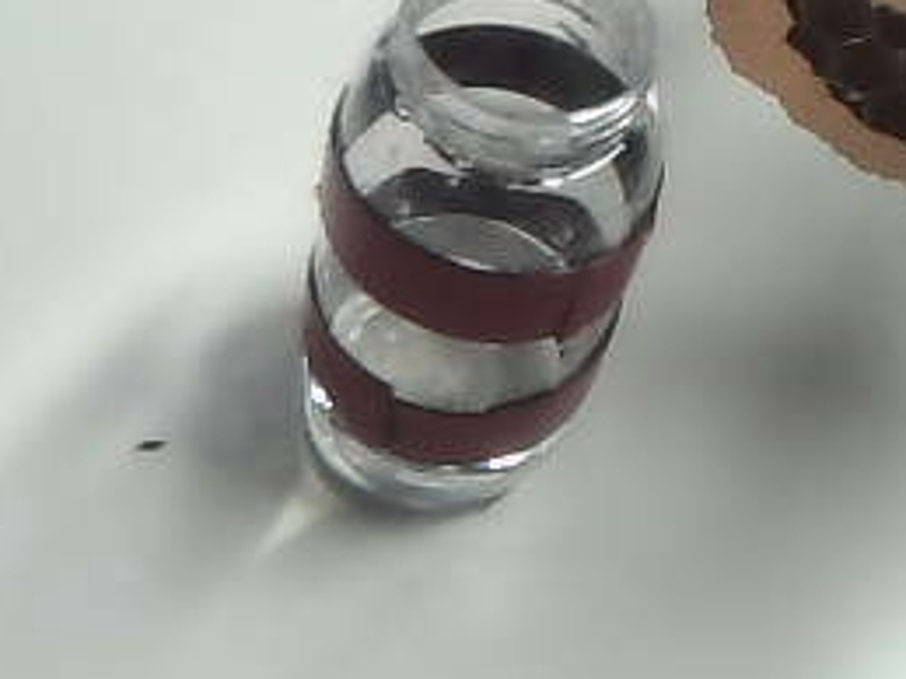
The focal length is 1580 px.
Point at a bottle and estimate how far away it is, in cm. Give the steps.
Pixel: (498, 166)
Edges: (323, 194), (636, 250)
Size in the image = sqrt((636 - 323)**2 + (250 - 194)**2) = 318 px
Real size ~ 5.5 cm
Depth = focal length * real size / size in the image = 1580 * 5.5 / 318 = 27.3 cm
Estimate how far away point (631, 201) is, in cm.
27.2
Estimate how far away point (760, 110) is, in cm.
42.6
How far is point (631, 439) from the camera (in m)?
0.358
